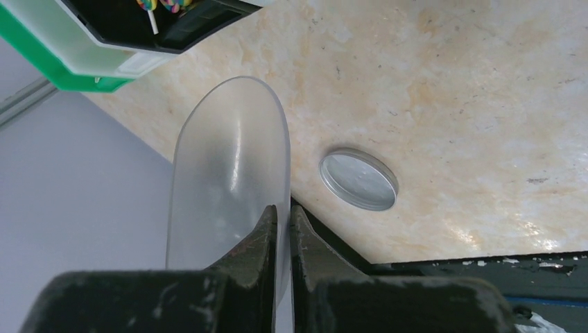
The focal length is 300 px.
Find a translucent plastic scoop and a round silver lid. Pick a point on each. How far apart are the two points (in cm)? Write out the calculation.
Translucent plastic scoop: pixel (231, 159), depth ≈ 14.4 cm
Round silver lid: pixel (358, 178), depth ≈ 31.5 cm
Difference in the image plane ≈ 9.8 cm
Depth difference = 31.5 − 14.4 = 17.1 cm
Straight-line distance = √(difference in the image plane² + depth difference²) = √(9.8² + 17.1²) = 19.7 cm
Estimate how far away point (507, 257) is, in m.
0.281
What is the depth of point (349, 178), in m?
0.325
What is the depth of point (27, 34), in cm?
36.4
